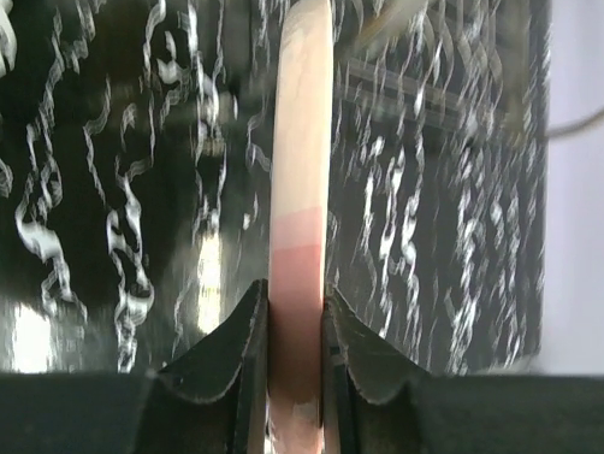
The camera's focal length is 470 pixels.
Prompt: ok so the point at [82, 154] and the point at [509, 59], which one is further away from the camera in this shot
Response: the point at [509, 59]

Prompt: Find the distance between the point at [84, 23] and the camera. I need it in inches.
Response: about 12.2 inches

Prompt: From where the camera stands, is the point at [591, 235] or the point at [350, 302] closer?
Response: the point at [350, 302]

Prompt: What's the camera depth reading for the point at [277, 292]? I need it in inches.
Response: about 4.9 inches

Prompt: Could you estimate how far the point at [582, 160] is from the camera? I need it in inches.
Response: about 31.0 inches

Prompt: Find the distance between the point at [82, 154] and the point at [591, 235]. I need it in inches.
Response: about 30.9 inches

